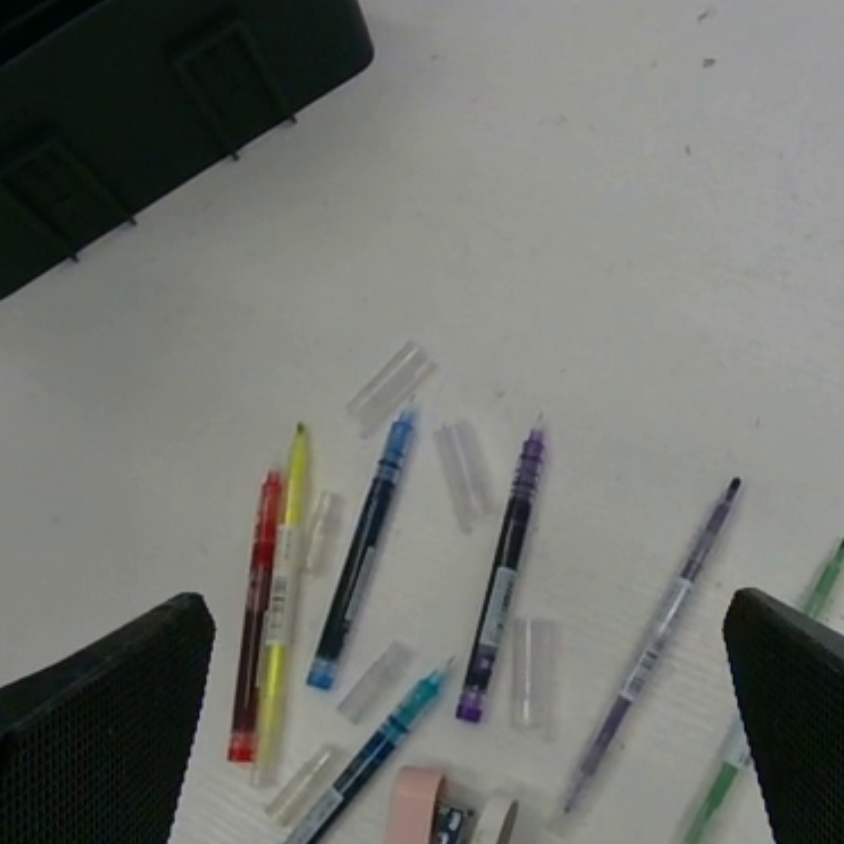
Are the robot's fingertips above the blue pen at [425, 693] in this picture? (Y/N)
Y.
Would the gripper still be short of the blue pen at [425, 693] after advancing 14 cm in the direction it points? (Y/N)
N
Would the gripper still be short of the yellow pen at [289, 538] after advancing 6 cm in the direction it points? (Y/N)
Y
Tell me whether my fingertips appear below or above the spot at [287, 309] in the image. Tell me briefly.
In the image, the fingertips are below the spot at [287, 309].
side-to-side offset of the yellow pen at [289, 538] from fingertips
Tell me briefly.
7.4 cm to the left or so.
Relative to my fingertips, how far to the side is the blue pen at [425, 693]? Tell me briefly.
1.8 cm to the left, more or less.
